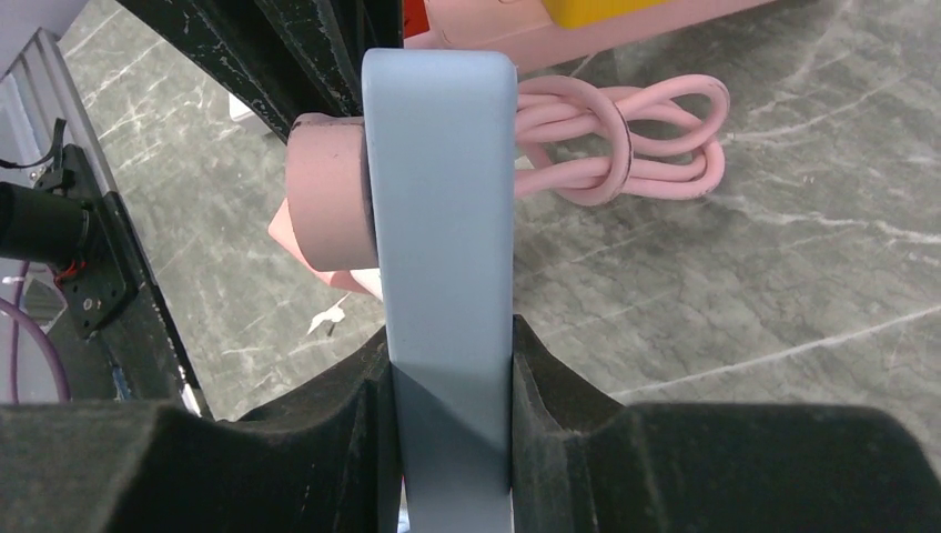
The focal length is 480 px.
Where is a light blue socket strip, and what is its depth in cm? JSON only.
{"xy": [439, 93], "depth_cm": 8.3}
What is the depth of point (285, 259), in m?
0.348
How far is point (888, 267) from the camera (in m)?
0.210
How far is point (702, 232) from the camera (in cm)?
24.2
